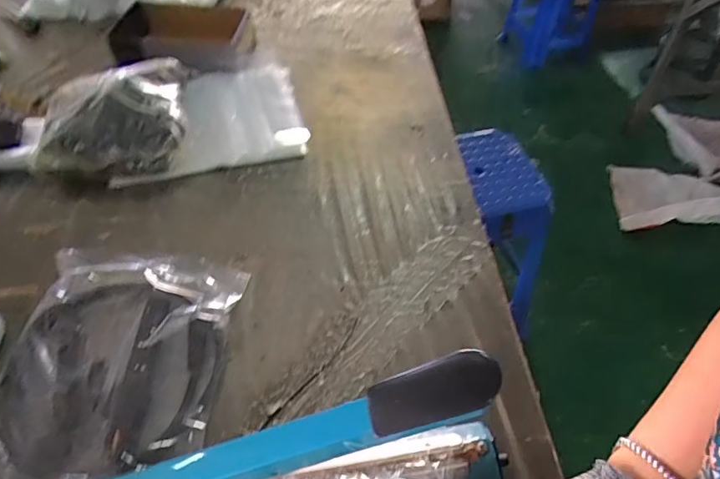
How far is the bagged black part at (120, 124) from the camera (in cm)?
81.1
